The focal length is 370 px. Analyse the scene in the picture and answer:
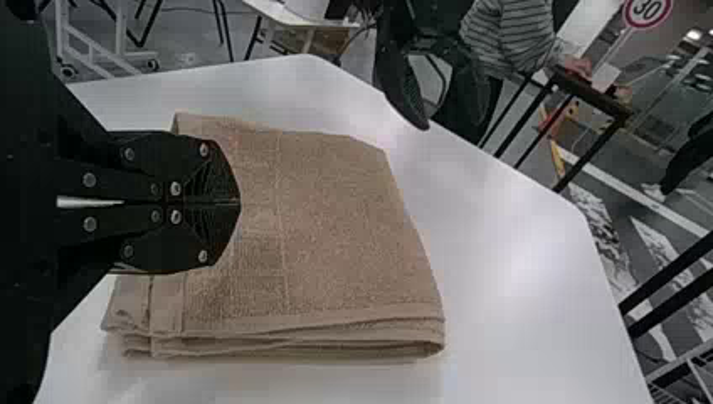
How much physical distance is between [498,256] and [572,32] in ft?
26.859

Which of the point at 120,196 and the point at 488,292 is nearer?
the point at 120,196

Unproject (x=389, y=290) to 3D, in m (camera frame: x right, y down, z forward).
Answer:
(0.018, 0.059, 0.241)

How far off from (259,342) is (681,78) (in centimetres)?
768.1

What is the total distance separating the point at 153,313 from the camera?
18.3 cm

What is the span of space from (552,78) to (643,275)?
2109 millimetres

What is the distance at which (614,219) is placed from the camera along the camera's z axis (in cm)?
355.4

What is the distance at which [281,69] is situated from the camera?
573mm

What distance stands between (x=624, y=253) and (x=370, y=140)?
10.689ft

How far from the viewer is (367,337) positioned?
218 mm

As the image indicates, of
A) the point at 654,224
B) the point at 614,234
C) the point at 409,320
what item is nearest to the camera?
the point at 409,320

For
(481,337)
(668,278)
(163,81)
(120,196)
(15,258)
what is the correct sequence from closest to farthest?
(15,258) < (120,196) < (481,337) < (163,81) < (668,278)

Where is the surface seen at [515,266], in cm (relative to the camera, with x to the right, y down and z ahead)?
(16.9, 7.3, 40.2)

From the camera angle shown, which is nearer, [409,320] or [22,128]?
[22,128]

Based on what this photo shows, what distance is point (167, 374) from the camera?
0.596 feet

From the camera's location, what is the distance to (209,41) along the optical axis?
2822 millimetres

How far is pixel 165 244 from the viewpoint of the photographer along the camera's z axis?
0.141m

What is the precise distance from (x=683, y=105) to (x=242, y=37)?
21.828 ft

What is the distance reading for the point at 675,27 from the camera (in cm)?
537.8

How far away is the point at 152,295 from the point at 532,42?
173.6cm

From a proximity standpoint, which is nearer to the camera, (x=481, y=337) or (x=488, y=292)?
(x=481, y=337)

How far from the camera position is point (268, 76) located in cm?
53.2

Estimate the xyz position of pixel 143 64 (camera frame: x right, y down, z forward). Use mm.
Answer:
(-1237, -769, 2052)
